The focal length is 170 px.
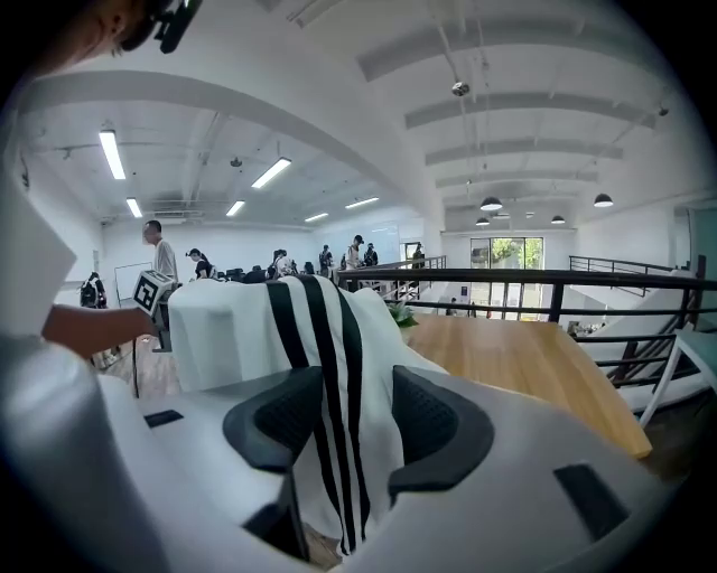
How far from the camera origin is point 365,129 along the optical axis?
5.201ft

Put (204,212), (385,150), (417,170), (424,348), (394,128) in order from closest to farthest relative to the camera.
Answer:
(424,348) < (385,150) < (394,128) < (417,170) < (204,212)

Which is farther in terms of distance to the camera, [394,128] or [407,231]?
[407,231]

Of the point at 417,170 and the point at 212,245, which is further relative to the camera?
the point at 212,245

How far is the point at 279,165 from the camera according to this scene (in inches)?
94.62

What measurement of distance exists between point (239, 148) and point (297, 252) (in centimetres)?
445.6

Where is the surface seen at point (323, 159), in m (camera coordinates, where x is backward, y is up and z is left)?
(-3.615, 3.079, 0.793)

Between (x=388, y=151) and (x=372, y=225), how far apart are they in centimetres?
378.4

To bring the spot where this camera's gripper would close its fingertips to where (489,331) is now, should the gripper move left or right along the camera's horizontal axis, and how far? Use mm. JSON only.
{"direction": "right", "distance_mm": 640}

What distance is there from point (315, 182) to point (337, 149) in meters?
3.973

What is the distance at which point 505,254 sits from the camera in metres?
4.974

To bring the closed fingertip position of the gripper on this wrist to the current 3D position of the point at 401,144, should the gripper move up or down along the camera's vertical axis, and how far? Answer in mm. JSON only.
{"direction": "up", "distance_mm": 2597}

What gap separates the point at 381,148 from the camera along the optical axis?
6.204ft

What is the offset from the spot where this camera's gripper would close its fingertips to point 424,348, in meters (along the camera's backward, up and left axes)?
(-0.526, -0.207, -0.282)

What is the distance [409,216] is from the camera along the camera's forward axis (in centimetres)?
528.4

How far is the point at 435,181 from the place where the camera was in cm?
498.6

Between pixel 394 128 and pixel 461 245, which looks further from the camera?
pixel 461 245

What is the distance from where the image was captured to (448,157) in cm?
347.7

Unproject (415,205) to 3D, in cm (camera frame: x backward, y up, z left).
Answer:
(-335.7, 169.5, -128.1)

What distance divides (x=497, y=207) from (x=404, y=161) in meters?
2.501

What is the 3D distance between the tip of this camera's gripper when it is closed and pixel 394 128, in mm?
3636

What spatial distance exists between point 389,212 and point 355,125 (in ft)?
14.235

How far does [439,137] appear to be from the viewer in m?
2.920

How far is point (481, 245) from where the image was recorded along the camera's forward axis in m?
5.419

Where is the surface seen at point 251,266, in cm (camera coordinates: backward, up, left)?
(-568.7, 63.3, 381.9)

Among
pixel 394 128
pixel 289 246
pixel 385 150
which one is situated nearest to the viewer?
pixel 385 150

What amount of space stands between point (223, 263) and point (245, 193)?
96.05 inches
